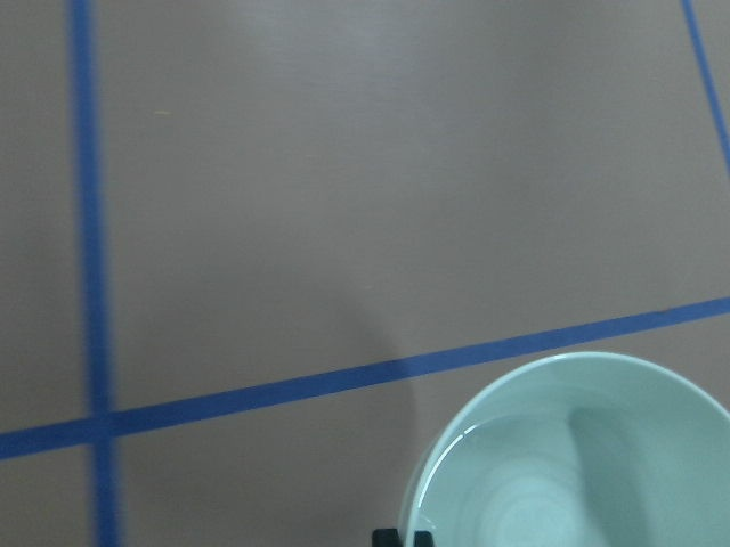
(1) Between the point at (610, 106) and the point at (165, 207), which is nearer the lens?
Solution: Pretty sure it's the point at (165, 207).
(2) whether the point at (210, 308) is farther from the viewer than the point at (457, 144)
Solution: no
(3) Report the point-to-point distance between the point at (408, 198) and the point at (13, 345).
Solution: About 19.3 cm.
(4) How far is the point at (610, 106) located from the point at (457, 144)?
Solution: Best guess: 11.9 cm.
